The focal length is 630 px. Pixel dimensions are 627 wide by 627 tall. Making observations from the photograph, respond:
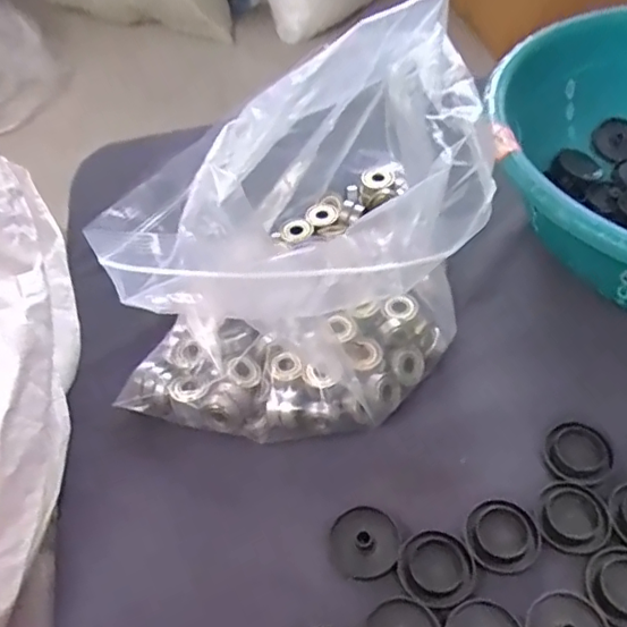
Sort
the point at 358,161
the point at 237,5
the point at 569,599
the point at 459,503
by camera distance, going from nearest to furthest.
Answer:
the point at 569,599
the point at 459,503
the point at 358,161
the point at 237,5

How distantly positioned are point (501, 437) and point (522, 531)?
2.02 inches

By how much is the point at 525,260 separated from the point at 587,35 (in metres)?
0.161

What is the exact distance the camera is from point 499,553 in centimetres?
27.5

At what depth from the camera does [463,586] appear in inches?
10.55

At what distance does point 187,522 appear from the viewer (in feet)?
0.981

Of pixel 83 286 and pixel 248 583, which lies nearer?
pixel 248 583

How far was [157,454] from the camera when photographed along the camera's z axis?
0.326 meters

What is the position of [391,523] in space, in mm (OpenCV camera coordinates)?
(36, 97, 289)

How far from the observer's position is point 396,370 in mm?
335

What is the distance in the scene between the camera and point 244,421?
32.0 centimetres

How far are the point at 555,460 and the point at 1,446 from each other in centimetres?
25.3

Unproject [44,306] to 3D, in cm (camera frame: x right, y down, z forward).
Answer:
(-13.0, -0.3, 31.0)

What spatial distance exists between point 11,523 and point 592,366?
0.969 ft

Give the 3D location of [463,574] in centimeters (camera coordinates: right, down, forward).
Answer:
(6.5, 11.3, 27.1)

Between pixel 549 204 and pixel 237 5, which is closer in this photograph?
pixel 549 204

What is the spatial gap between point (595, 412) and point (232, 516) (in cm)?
18.9

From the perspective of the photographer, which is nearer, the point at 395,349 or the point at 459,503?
the point at 459,503

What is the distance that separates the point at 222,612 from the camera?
0.891 ft

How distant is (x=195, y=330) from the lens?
344 mm

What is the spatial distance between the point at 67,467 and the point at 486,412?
220 millimetres

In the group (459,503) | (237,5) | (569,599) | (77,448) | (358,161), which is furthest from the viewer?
(237,5)

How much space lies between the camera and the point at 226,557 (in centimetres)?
28.6
